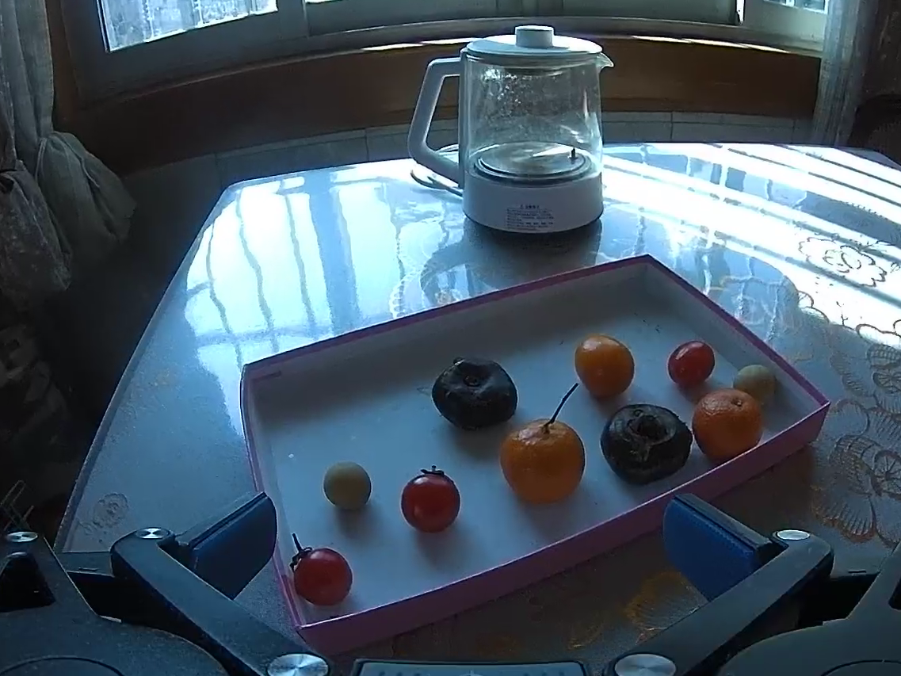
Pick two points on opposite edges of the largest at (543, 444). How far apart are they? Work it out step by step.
Physical size: about 4.1 cm
Edge pixels: (500, 448), (583, 442)
Size in pixels = sqrt((583 - 500)^2 + (448 - 442)^2) = 83 px
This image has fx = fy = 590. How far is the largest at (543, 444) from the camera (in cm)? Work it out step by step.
Distance from the camera = focal length * physical size / size in pixels = 590 * 4.1 / 83 = 29.1 cm
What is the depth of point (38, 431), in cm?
109.2
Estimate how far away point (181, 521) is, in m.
0.291
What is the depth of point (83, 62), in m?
0.909
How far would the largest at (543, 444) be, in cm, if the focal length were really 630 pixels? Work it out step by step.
Distance from the camera = focal length * physical size / size in pixels = 630 * 4.1 / 83 = 31.1 cm
